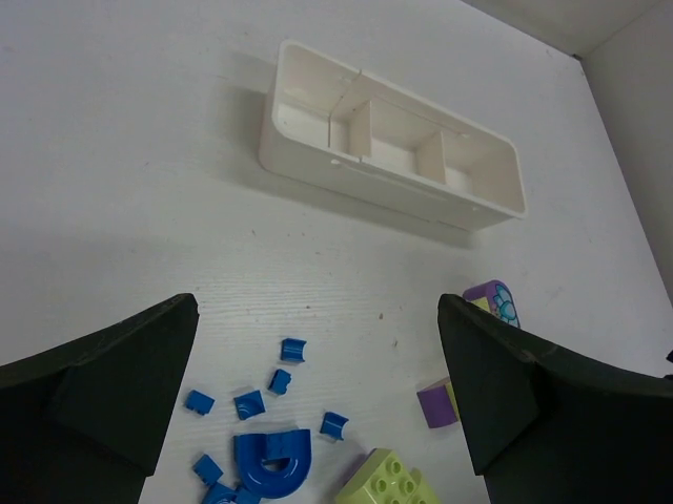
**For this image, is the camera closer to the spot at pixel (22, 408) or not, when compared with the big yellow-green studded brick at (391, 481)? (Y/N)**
Y

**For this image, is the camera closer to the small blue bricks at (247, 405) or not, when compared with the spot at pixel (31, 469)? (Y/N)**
N

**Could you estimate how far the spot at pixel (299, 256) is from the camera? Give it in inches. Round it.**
13

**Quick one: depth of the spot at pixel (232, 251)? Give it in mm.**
313

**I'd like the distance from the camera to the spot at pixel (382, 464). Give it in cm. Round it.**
27

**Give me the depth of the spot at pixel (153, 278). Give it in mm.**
278

